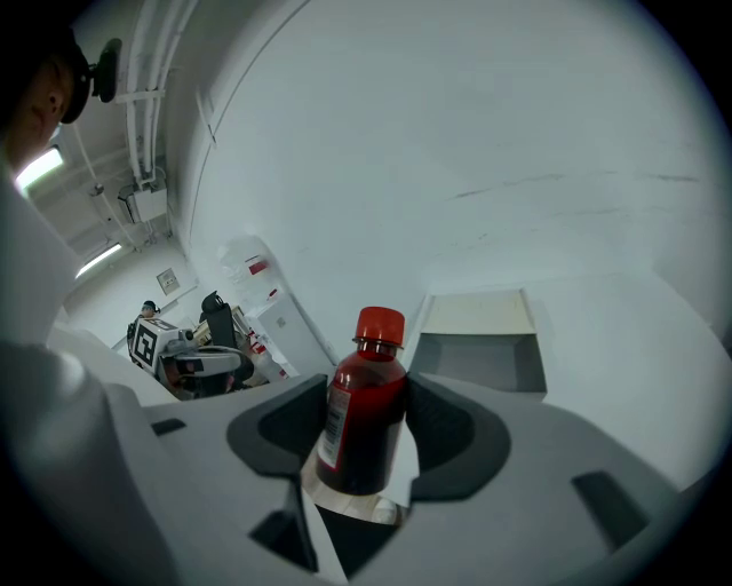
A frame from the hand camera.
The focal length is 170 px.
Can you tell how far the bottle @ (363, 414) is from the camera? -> 3.5 inches
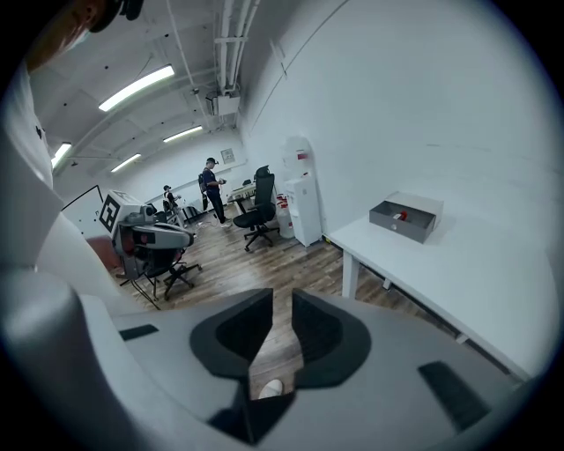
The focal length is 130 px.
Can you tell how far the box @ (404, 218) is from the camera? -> 16.4 inches
